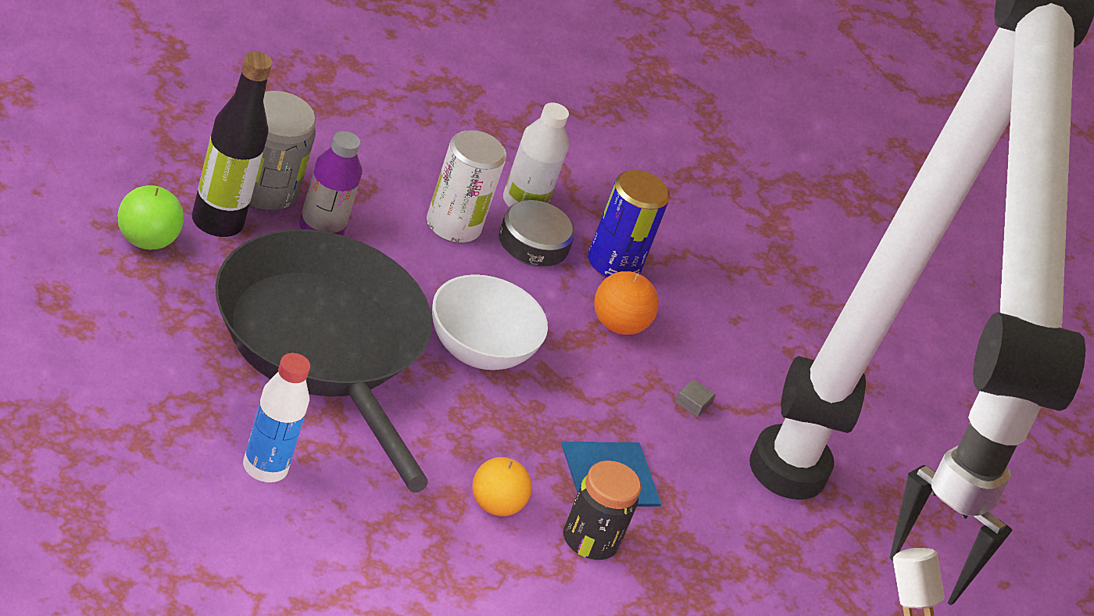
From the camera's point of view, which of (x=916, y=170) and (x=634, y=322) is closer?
(x=634, y=322)

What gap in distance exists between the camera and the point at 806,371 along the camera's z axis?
9.825 feet

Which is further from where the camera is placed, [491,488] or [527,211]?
[527,211]

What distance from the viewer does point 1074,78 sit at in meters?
3.846

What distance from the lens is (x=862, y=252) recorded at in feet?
11.266

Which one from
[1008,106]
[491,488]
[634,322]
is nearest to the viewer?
[1008,106]

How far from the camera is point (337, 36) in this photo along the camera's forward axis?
11.379ft

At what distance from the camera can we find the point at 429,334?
9.992 feet

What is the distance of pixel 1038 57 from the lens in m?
2.487

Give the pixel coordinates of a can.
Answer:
[466, 186]

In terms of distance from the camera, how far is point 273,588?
9.117ft

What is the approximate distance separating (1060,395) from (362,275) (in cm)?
102.0

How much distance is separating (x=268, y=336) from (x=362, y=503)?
247 millimetres

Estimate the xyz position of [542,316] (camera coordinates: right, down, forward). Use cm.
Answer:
(-0.5, 0.9, 311.1)

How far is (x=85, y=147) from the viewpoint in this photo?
3.188 metres

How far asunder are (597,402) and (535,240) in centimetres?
22.9

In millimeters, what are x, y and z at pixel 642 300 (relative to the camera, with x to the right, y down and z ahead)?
(108, -8, 3159)

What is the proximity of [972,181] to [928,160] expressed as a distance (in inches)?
1.85

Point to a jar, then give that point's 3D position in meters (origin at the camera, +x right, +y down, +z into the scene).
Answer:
(284, 151), at (-0.294, -0.175, 3.128)
